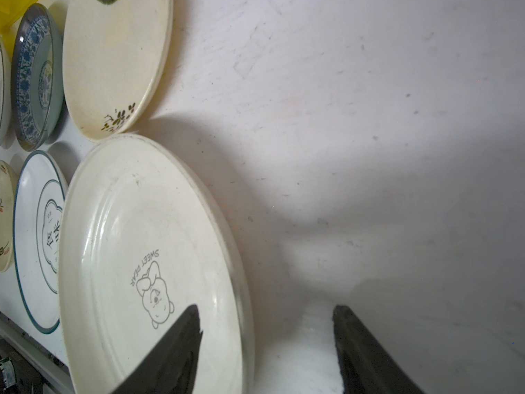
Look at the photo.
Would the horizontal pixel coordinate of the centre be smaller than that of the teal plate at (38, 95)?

no

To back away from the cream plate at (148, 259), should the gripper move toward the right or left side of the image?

right

